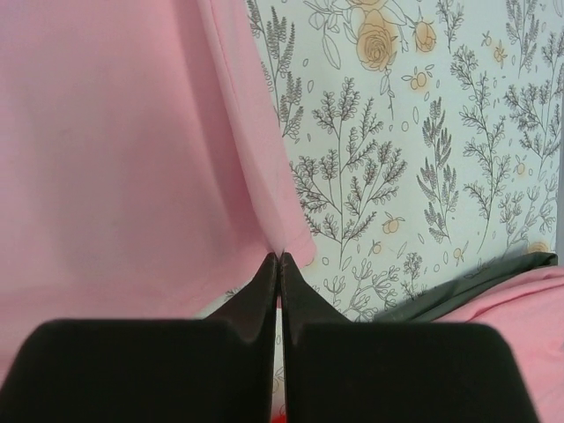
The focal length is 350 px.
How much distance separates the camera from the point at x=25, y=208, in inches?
6.1 in.
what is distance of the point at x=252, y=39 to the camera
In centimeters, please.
18.0 cm.
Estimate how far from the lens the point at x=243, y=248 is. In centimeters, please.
20.0 cm.
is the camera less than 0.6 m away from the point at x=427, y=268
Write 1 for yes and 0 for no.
1
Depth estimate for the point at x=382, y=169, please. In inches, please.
9.2 in.
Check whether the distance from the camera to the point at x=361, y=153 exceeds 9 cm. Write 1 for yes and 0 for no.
1
